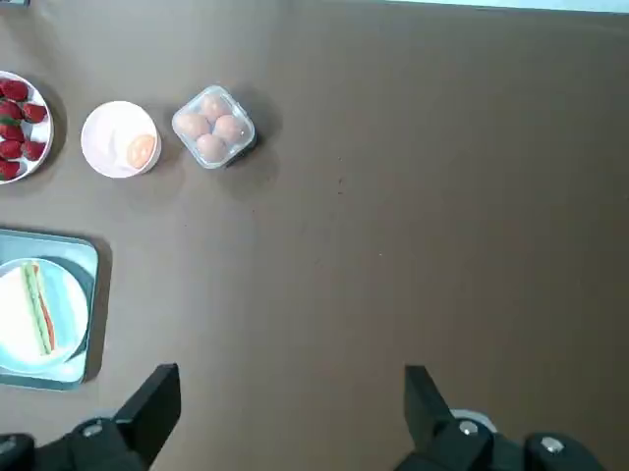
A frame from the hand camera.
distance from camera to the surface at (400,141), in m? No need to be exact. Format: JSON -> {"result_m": 0.61}
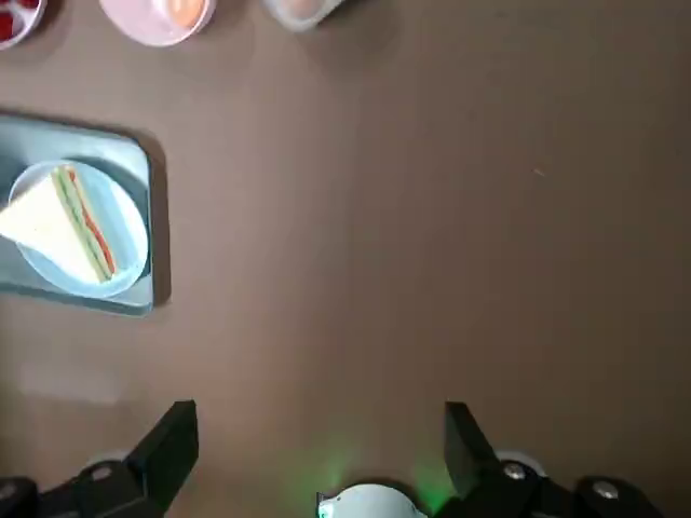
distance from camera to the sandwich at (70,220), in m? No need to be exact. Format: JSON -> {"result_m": 0.50}
